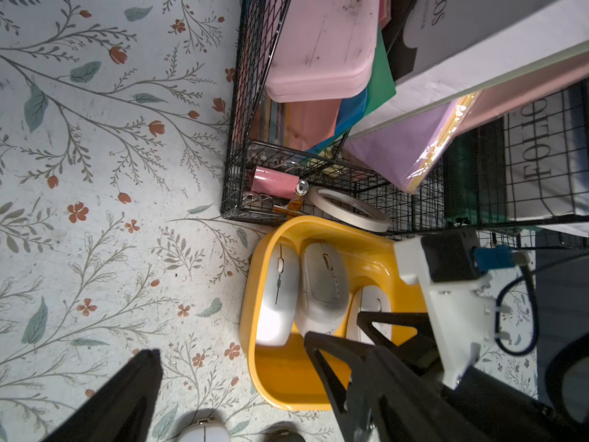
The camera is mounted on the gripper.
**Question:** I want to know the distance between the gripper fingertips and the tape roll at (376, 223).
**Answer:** Around 7.9 in to the tape roll at (376, 223).

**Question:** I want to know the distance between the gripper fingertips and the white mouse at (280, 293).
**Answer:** Around 6.5 in to the white mouse at (280, 293).

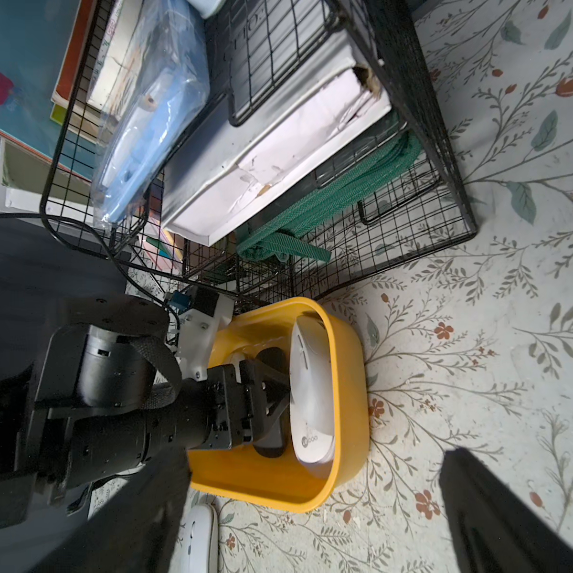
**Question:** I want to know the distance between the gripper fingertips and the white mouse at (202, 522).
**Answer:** Around 16.1 in to the white mouse at (202, 522).

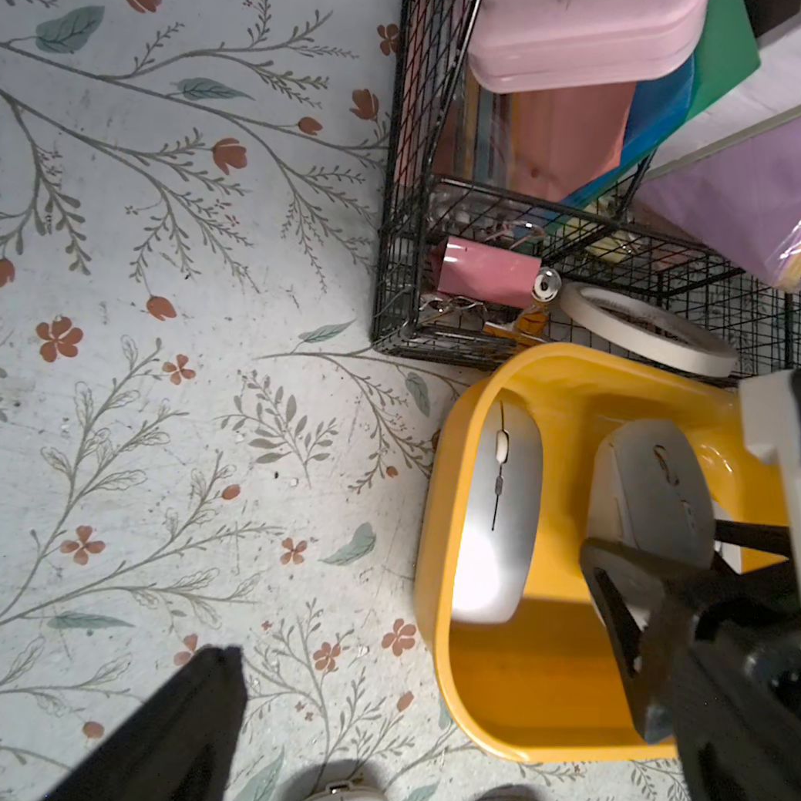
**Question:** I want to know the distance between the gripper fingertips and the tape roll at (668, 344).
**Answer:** Around 7.0 in to the tape roll at (668, 344).

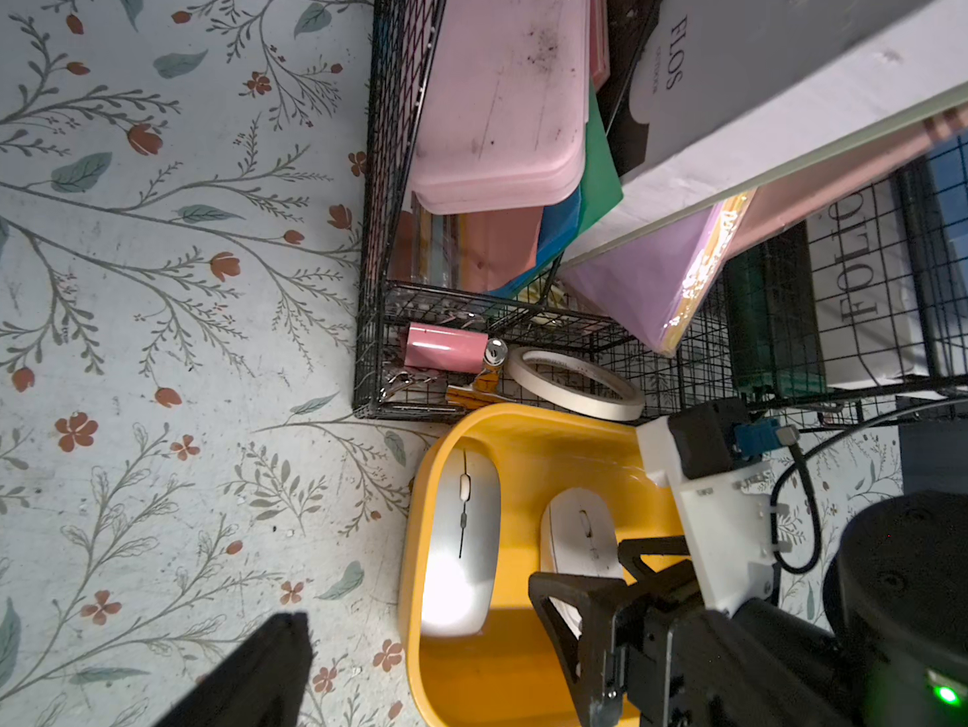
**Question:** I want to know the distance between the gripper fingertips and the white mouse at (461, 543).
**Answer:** Around 6.8 in to the white mouse at (461, 543).

